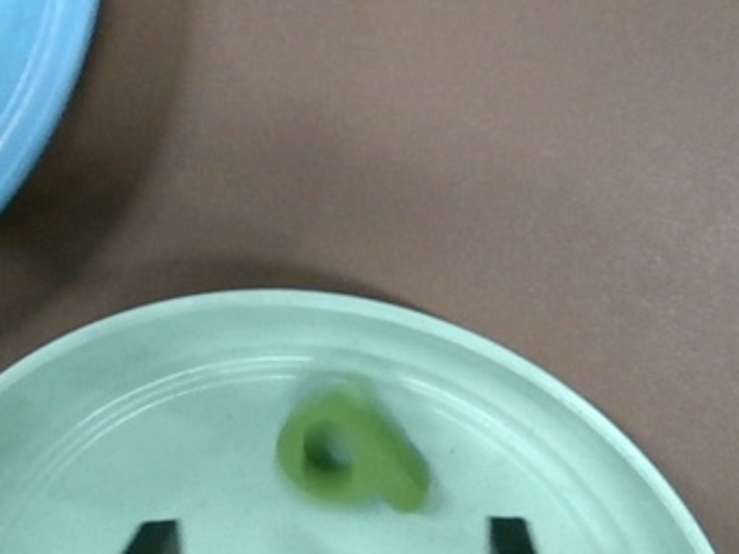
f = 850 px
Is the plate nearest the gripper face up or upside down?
It is face up.
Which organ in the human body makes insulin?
The pancreas
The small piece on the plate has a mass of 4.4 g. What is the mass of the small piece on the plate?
The small piece has a mass of 4.4 g.
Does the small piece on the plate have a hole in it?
Yes, it does.
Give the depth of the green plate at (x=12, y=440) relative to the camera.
183 mm.
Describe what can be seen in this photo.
A pale green plate sits on a brown surface with a small green piece on it, shaped like a loop with a short tail. Part of a blue round object, likely another plate, shows in the top left corner. Two dark gripper tips are visible at the bottom edge.
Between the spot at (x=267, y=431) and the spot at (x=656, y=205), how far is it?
Around 101 mm, point to point.
